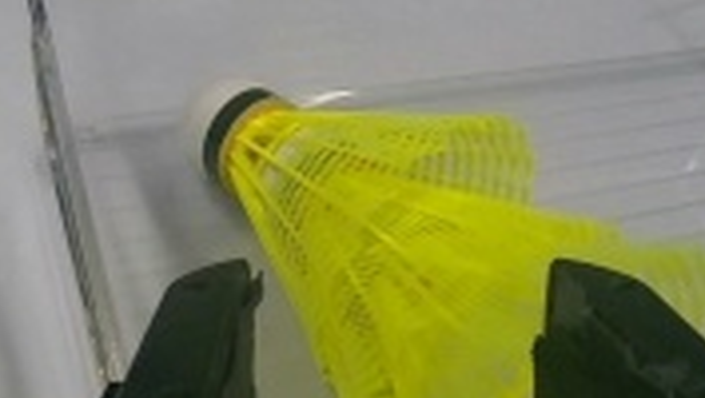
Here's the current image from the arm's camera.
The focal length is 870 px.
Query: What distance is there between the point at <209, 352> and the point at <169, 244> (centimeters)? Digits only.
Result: 14
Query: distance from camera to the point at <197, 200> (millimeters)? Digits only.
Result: 222
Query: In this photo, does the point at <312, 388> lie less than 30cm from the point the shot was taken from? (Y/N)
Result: Y
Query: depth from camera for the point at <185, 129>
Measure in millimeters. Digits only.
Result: 236
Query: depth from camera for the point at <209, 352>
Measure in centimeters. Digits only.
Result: 8
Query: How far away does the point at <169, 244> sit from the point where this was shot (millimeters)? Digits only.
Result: 211
